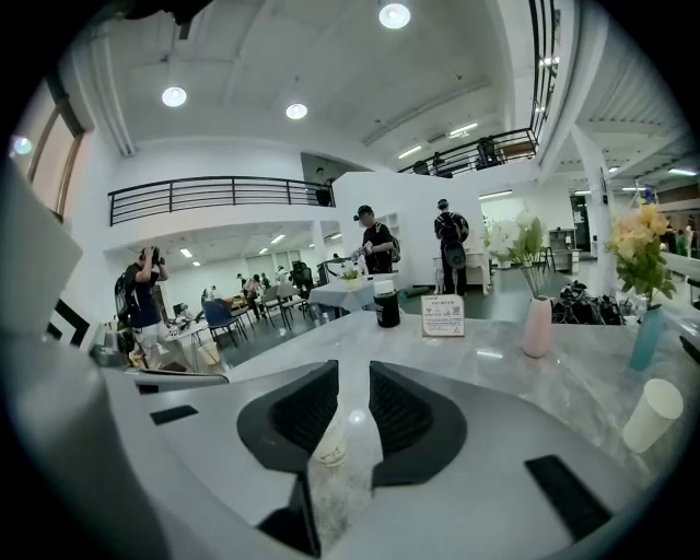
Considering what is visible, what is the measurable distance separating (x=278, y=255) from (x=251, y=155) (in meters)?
3.568

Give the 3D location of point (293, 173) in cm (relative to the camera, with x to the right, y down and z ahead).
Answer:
(-182.1, -334.0, 434.6)

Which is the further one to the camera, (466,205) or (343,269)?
(343,269)

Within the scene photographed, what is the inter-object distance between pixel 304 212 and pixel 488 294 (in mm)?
4790

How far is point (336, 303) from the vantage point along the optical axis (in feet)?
4.779

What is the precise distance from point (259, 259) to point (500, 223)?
665.6 cm

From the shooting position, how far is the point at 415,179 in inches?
127.68

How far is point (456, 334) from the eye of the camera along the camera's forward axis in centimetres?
40.6

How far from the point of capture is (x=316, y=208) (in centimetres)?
465.3

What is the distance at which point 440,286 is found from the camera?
10.126 feet

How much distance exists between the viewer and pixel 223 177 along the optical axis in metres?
3.057

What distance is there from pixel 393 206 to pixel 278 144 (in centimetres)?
402.1

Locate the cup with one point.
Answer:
(330, 439)

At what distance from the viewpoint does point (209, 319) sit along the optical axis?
2.203m

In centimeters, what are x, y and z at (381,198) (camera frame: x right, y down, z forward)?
(68.9, -210.2, 382.8)

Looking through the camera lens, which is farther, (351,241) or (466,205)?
(351,241)

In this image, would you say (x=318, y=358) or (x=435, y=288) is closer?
(x=318, y=358)

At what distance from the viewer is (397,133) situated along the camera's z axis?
15.798 ft
